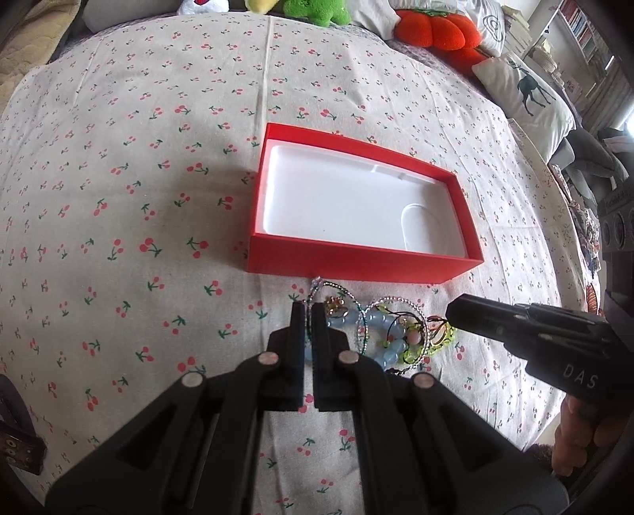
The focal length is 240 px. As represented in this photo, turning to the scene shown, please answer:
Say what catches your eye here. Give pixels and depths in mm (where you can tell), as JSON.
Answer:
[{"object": "deer-print pillow", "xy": [527, 94]}, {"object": "open red box", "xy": [356, 263], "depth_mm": 151}]

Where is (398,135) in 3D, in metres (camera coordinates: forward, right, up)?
(0.258, 0.111, 0.139)

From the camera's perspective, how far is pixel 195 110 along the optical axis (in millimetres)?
199

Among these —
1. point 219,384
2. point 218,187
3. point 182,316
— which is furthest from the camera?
point 218,187

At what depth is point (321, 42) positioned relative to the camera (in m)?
0.28

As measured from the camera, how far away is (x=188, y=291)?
14.4 cm

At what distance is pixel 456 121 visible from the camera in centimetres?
34.6

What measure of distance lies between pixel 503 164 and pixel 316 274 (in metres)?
0.48

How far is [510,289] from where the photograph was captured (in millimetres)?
230

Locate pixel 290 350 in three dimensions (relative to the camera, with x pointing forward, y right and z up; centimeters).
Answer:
(8.3, -0.6, -3.7)

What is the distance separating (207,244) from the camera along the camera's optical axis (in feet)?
0.52

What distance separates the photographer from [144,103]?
188 millimetres

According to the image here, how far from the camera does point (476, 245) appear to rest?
16.5 cm

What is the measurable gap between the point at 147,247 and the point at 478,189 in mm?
394

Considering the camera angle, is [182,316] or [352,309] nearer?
[182,316]

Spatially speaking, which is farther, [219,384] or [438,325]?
[438,325]

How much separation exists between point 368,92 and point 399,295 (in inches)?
10.79

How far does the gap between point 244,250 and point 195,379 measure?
0.362 feet
